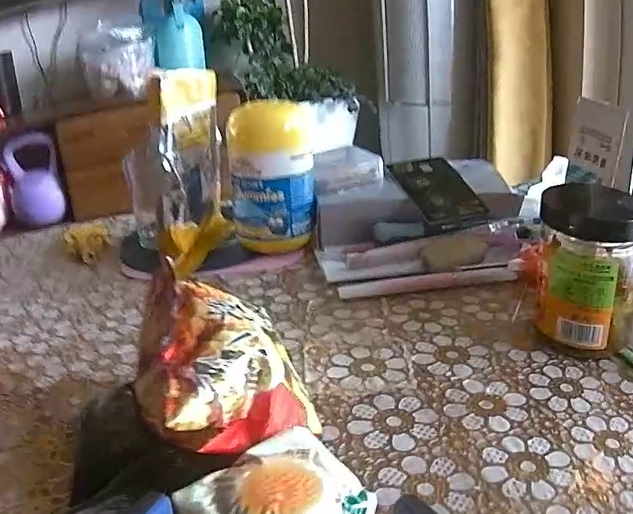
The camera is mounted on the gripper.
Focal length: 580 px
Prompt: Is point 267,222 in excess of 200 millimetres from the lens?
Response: Yes

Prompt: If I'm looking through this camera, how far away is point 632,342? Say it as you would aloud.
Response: Three hundred seven millimetres

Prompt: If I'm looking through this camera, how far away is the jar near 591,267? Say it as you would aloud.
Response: Two hundred seventy-nine millimetres

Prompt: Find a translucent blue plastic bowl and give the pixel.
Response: Not visible

